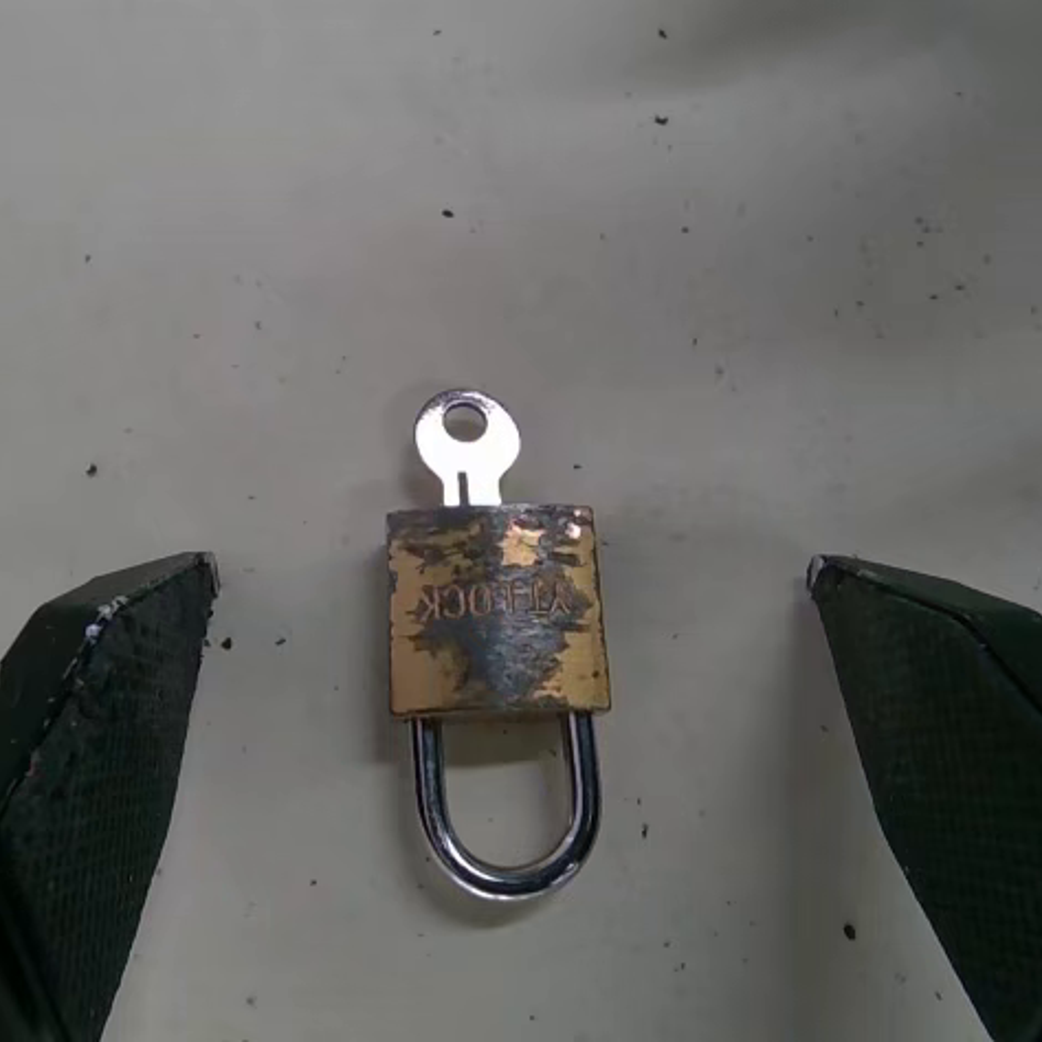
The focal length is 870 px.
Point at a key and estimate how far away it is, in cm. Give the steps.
Position in the image: (464, 445)
Opposite edges: (418, 449), (519, 449)
Apparent span = 519 - 418 = 101 px
Real span: about 1.2 cm
Distance = focal length * real span / apparent span = 870 * 1.2 / 101 = 10.3 cm
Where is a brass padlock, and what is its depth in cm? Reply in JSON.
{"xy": [495, 614], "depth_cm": 9.3}
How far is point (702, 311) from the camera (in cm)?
11.8
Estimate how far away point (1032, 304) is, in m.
0.117
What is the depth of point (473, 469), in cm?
10.6
